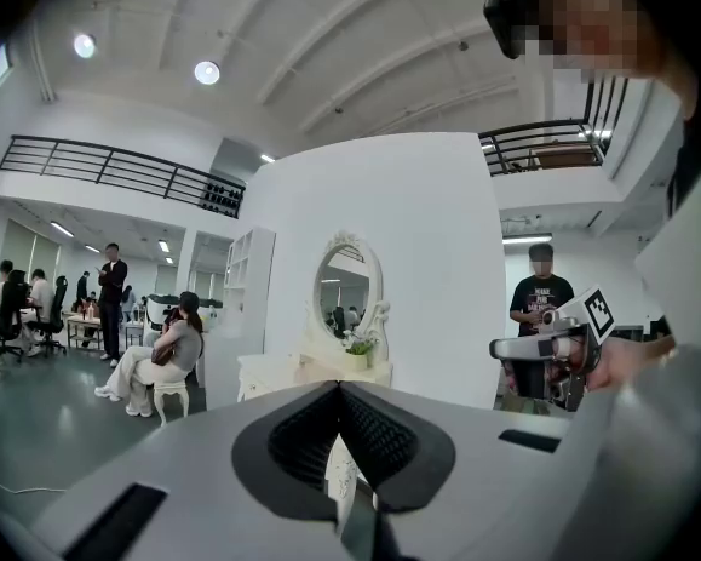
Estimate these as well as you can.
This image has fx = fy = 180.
For this image, is the camera closer to pixel (216, 379) or not, when compared with pixel (496, 247)? no
In terms of distance from the camera, by what margin does pixel (262, 210) exceed pixel (188, 319) (feet)? Number only. 4.1
How far are pixel (366, 366) and pixel (216, 379) from each other (feet)? Number only. 5.0
Going by depth from the camera, is pixel (189, 248) the nearer one relative to pixel (233, 149)? yes
Report the depth value at pixel (366, 366). In feet, please. Number only. 2.7
Estimate, in the real 3D scene, the distance from pixel (233, 149) to pixel (189, 248). In feet, please. Number only. 10.0
